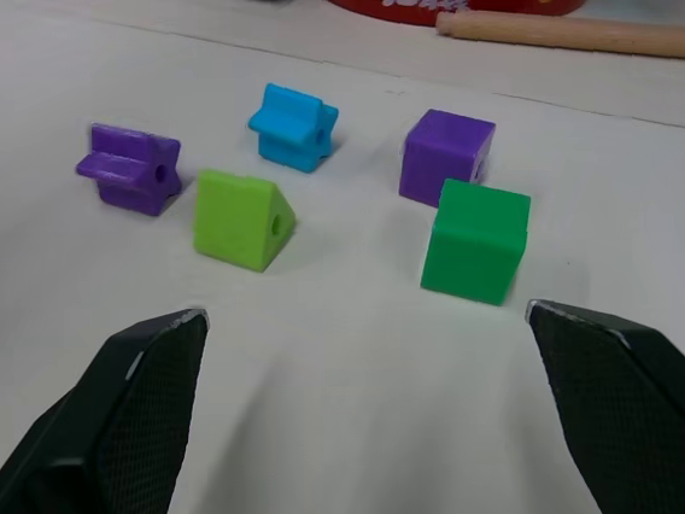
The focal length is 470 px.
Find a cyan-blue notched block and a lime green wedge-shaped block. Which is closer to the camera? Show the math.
Cyan-blue notched block: pixel (294, 127), depth ~ 20.3 cm
Lime green wedge-shaped block: pixel (240, 218), depth ~ 16.9 cm
Compare the depths: 16.9 < 20.3
Answer: lime green wedge-shaped block
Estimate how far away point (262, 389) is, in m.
0.143
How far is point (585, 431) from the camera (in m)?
0.082
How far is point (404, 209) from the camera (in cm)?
20.6
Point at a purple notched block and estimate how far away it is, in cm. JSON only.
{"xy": [130, 170], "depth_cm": 18.9}
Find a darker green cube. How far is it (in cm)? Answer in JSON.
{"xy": [476, 239], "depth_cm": 14.9}
